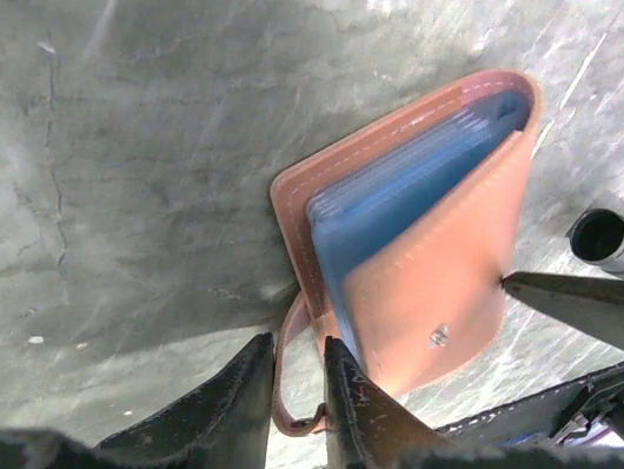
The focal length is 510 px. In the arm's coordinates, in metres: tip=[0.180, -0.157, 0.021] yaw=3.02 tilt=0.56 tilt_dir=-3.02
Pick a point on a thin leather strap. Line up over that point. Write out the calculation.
Thin leather strap: at (293, 329)
Where the gripper would land: (273, 312)
Error right in the picture ≈ 0.006 m
Error up in the picture ≈ -0.008 m
Picture right, in the arm's axes = (cos(yaw), sin(yaw)) = (cos(3.02), sin(3.02)) = (-0.993, 0.121)
Picture up, in the arm's axes = (-sin(yaw), cos(yaw)) = (-0.121, -0.993)
Move = error right × picture right + error up × picture up = 0.006 × (-0.993, 0.121) + (-0.008) × (-0.121, -0.993) = (-0.005, 0.009) m
Target = tip + move = (0.180, -0.157) + (-0.005, 0.009) = (0.175, -0.148) m
Length of the move = √((-0.005)² + 0.009²) = 0.010 m
Lined up before the move (within 0.02 m)? 0.010 < 0.02, so yes
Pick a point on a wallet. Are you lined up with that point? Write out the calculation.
Wallet: at (398, 206)
Where the gripper would land: (273, 312)
Error right in the picture ≈ 0.028 m
Error up in the picture ≈ 0.042 m
Picture right, in the arm's axes = (cos(yaw), sin(yaw)) = (cos(3.02), sin(3.02)) = (-0.993, 0.121)
Picture up, in the arm's axes = (-sin(yaw), cos(yaw)) = (-0.121, -0.993)
Move = error right × picture right + error up × picture up = 0.028 × (-0.993, 0.121) + 0.042 × (-0.121, -0.993) = (-0.033, -0.038) m
Target = tip + move = (0.180, -0.157) + (-0.033, -0.038) = (0.147, -0.195) m
Length of the move = √((-0.033)² + (-0.038)²) = 0.050 m
Lined up (within 0.02 m)? 0.050 ≥ 0.02, so no
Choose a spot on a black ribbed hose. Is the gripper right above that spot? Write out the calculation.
Black ribbed hose: at (612, 244)
Where the gripper would land: (273, 312)
Error right in the picture ≈ 0.154 m
Error up in the picture ≈ -0.022 m (measured parallel to the ground, though from here the point appears above the landing spot)
Picture right, in the arm's axes = (cos(yaw), sin(yaw)) = (cos(3.02), sin(3.02)) = (-0.993, 0.121)
Picture up, in the arm's axes = (-sin(yaw), cos(yaw)) = (-0.121, -0.993)
Move = error right × picture right + error up × picture up = 0.154 × (-0.993, 0.121) + (-0.022) × (-0.121, -0.993) = (-0.150, 0.040) m
Target = tip + move = (0.180, -0.157) + (-0.150, 0.040) = (0.030, -0.117) m
Length of the move = √((-0.150)² + 0.040²) = 0.155 m
Lined up (within 0.02 m)? 0.155 ≥ 0.02, so no
